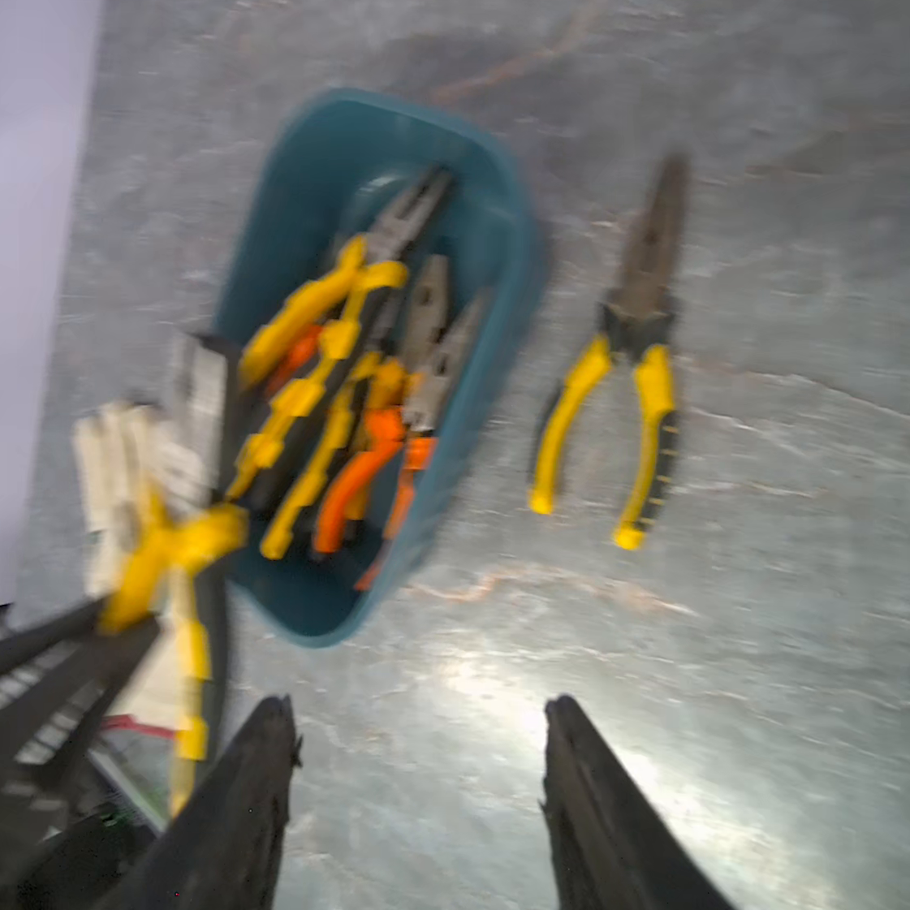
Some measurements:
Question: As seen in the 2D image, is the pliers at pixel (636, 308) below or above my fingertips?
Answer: above

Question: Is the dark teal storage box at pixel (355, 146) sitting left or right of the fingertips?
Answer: left

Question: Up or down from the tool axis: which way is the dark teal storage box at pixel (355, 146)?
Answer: up

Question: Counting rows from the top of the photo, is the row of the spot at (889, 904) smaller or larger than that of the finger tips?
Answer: larger

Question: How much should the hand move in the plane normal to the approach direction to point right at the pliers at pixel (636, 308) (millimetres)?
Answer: 99 right, 21 up

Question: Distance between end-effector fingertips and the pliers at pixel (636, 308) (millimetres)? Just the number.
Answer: 204

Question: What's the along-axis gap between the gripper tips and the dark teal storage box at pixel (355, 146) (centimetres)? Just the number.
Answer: 26.8

